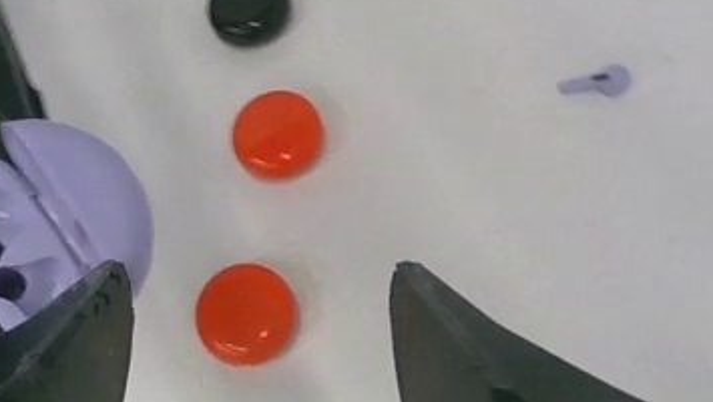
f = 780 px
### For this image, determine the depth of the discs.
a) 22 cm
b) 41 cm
b) 41 cm

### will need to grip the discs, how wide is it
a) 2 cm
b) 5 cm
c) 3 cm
b) 5 cm

